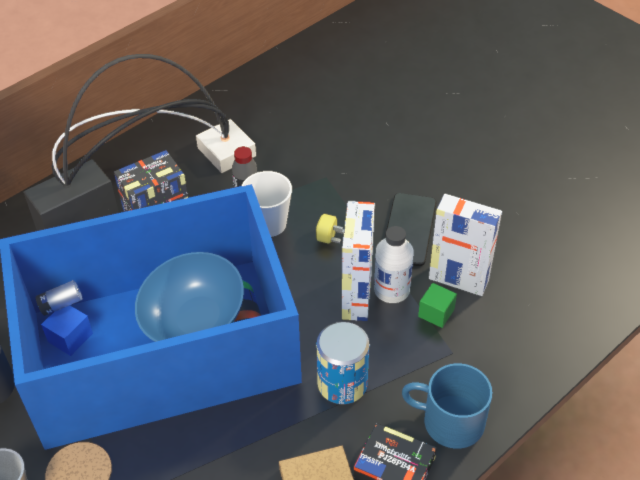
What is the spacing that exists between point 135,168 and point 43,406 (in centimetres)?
41.3

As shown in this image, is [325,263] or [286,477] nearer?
[286,477]

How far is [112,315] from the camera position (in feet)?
5.024

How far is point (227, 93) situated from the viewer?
188.5 centimetres

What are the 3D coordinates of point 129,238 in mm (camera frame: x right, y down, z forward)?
(-289, -2, 1475)

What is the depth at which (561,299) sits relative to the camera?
1.546 metres

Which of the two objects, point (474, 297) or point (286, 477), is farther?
point (474, 297)

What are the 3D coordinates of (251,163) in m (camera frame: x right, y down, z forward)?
(-0.115, -0.128, 1.628)

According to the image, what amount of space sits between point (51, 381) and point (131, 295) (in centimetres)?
30.7

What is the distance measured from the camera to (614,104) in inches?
72.82

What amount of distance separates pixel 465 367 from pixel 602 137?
0.644 metres

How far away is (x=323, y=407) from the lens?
1.420m

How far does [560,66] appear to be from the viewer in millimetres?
1926

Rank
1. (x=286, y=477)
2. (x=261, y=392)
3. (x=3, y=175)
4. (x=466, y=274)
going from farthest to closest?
(x=3, y=175), (x=466, y=274), (x=261, y=392), (x=286, y=477)

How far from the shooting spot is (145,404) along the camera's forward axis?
4.498 feet

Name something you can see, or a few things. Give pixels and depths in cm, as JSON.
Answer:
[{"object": "cube", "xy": [437, 305], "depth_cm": 148.7}, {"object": "can", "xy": [342, 362], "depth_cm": 134.1}]

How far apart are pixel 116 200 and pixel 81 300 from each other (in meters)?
0.228

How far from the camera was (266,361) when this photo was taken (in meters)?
1.380
